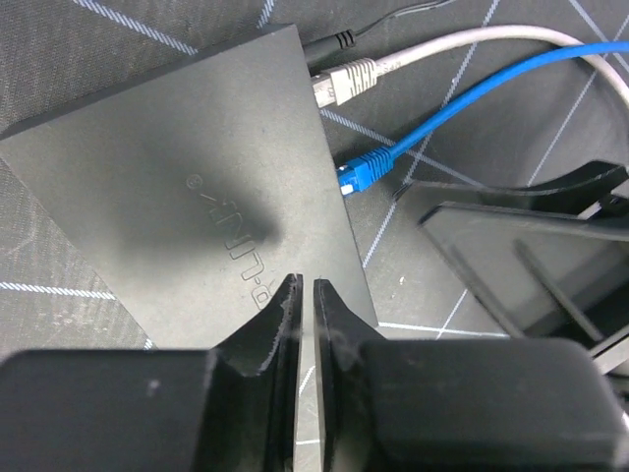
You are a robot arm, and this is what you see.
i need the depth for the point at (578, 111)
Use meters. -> about 0.25 m
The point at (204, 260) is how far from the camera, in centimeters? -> about 15 cm
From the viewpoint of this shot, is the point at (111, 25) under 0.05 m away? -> no
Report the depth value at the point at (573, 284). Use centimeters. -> about 16 cm
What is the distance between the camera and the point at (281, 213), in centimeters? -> about 16 cm
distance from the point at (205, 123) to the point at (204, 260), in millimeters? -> about 53 mm
